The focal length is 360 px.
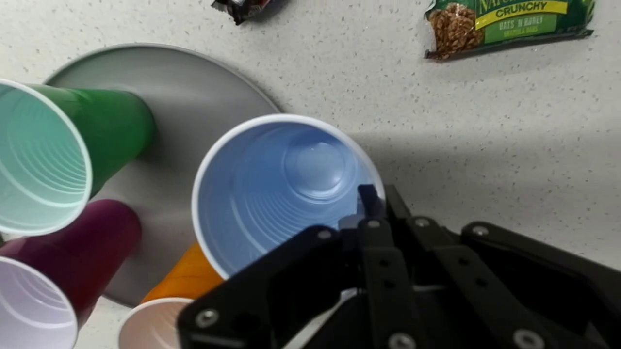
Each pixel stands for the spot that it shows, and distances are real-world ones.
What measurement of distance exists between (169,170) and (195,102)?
0.229 feet

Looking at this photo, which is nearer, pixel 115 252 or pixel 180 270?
pixel 180 270

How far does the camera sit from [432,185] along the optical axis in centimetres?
33.2

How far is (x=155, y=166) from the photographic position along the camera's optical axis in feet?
1.067

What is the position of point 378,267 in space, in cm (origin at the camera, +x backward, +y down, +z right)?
(-9.7, 2.5, 1.8)

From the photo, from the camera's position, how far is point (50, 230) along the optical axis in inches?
8.08

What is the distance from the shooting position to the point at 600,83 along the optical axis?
11.71 inches

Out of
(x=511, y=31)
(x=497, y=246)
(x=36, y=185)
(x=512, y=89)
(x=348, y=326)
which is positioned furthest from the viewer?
(x=512, y=89)

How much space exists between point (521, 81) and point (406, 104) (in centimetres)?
9.6

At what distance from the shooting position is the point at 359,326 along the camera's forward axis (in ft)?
0.278

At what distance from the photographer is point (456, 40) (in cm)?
27.1

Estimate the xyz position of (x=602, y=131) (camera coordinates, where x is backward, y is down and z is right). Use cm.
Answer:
(-31.1, -3.8, 25.2)

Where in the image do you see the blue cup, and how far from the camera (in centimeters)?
(272, 179), 24.3 centimeters

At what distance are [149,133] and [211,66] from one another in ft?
0.260

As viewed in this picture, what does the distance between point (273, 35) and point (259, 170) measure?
13.0 cm

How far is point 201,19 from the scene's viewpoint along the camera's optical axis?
0.938ft

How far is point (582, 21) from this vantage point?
0.261 metres

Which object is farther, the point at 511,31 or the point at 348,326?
the point at 511,31
